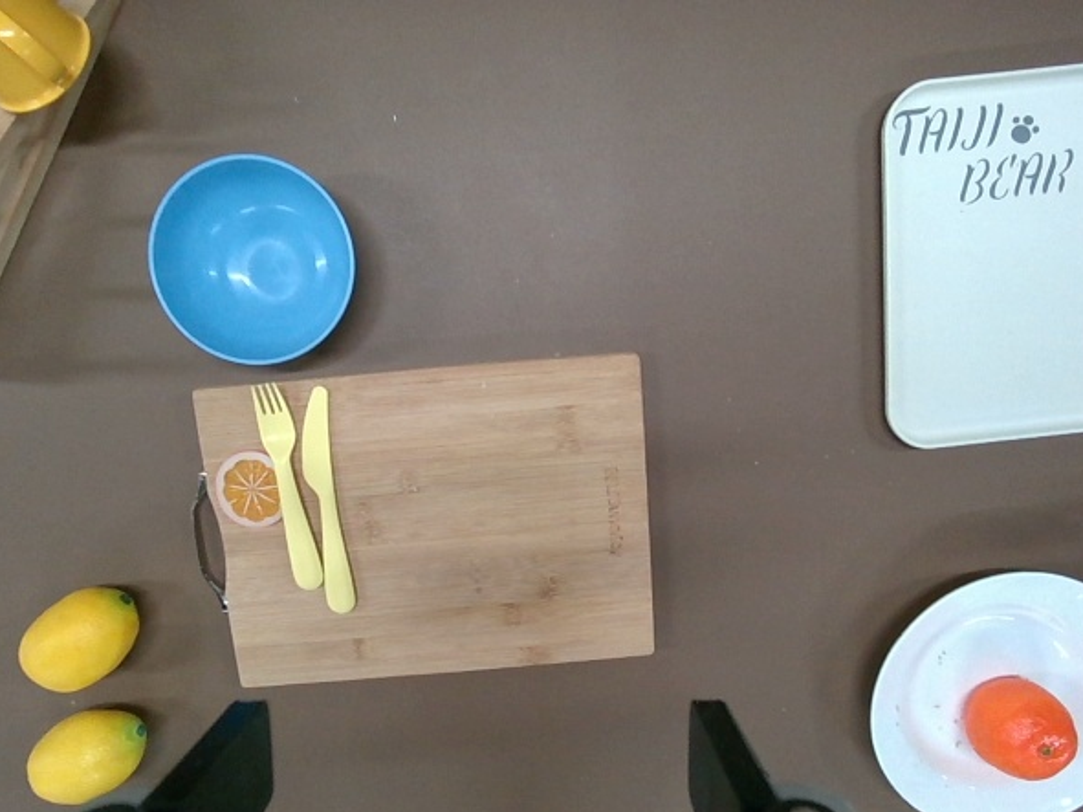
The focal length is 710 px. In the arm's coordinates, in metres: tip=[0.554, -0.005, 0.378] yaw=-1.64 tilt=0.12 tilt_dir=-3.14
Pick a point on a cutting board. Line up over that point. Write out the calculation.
Cutting board: at (493, 477)
Spot straight below the gripper: (508, 429)
Gap right in the image ≈ -0.012 m
Gap up in the image ≈ -0.036 m
Image right, in the arm's axes = (cos(yaw), sin(yaw)) = (cos(-1.64), sin(-1.64)) = (-0.069, -0.998)
Image up, in the arm's axes = (-sin(yaw), cos(yaw)) = (0.998, -0.069)
Move = gap right * image right + gap up * image up = -0.012 * (-0.069, -0.998) + (-0.036) * (0.998, -0.069) = (-0.035, 0.014) m
Target = tip + move = (0.554, -0.005) + (-0.035, 0.014) = (0.519, 0.009) m
Distance to move = sqrt((-0.035)^2 + 0.014^2) = 0.038 m
Lined up to begin with (within 0.02 m)? 0.038 >= 0.02, so no
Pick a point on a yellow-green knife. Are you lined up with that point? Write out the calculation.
Yellow-green knife: at (314, 438)
Spot straight below the gripper: (508, 429)
Gap right in the image ≈ -0.143 m
Gap up in the image ≈ -0.003 m
Image right, in the arm's axes = (cos(yaw), sin(yaw)) = (cos(-1.64), sin(-1.64)) = (-0.069, -0.998)
Image up, in the arm's axes = (-sin(yaw), cos(yaw)) = (0.998, -0.069)
Move = gap right * image right + gap up * image up = -0.143 * (-0.069, -0.998) + (-0.003) * (0.998, -0.069) = (0.007, 0.143) m
Target = tip + move = (0.554, -0.005) + (0.007, 0.143) = (0.561, 0.138) m
Distance to move = sqrt(0.007^2 + 0.143^2) = 0.143 m
Lined up (within 0.02 m)? 0.143 >= 0.02, so no
